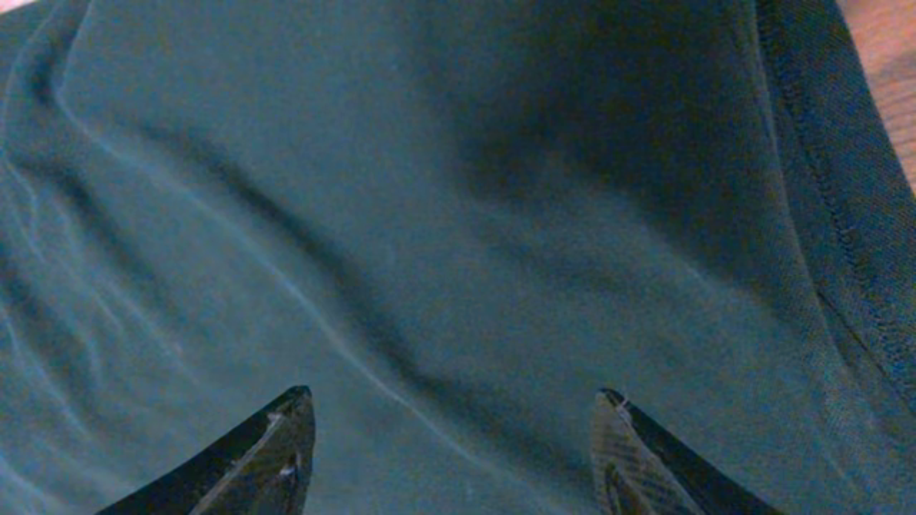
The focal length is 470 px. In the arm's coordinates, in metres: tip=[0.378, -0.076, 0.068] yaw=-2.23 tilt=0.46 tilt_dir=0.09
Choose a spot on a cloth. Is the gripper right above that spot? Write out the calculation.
Cloth: pixel (359, 172)
Going straight down, the gripper lands at: (523, 330)
Offset right in the image ≈ -0.067 m
Offset up in the image ≈ 0.058 m
Image right, in the arm's axes = (cos(yaw), sin(yaw)) = (cos(-2.23), sin(-2.23)) = (-0.612, -0.790)
Image up, in the arm's axes = (-sin(yaw), cos(yaw)) = (0.790, -0.612)
Move = offset right · image right + offset up · image up = -0.067 · (-0.612, -0.790) + 0.058 · (0.790, -0.612) = (0.087, 0.017) m
Goal = tip + move = (0.378, -0.076) + (0.087, 0.017) = (0.465, -0.059) m
Length of the move = √(0.087² + 0.017²) = 0.089 m
Lined up (within 0.02 m)? 0.089 ≥ 0.02, so no
